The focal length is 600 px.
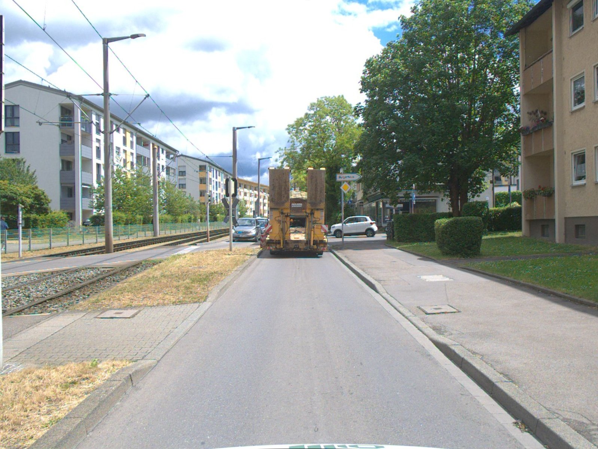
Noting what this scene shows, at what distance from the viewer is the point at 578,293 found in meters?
10.1

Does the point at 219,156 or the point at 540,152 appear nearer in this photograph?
the point at 540,152

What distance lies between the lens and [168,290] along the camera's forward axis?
12.1 metres

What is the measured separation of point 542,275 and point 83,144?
64.1m

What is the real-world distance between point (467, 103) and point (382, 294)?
23.5 m

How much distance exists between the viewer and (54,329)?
8.32 m

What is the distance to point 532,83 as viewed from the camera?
2671 centimetres

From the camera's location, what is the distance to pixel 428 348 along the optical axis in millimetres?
7233

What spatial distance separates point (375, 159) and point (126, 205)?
3321cm

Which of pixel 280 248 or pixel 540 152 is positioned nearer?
pixel 280 248

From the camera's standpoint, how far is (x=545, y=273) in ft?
41.8

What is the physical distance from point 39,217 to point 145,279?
143 feet

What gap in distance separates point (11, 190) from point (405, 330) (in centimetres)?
4230

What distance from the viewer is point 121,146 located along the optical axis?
259 ft

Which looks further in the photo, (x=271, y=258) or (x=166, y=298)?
(x=271, y=258)

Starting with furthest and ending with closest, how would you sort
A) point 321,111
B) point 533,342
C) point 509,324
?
point 321,111 → point 509,324 → point 533,342

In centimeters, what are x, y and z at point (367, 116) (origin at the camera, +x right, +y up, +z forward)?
(414, 615, 3608)

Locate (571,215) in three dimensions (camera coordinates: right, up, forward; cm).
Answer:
(1074, 32, 2369)

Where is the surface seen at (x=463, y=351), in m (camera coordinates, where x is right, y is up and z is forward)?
(1.82, -1.34, 6.65)

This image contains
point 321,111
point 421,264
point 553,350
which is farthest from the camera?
point 321,111

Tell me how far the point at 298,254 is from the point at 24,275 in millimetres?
11789

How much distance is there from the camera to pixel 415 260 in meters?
19.8

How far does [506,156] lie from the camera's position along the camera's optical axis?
3184cm
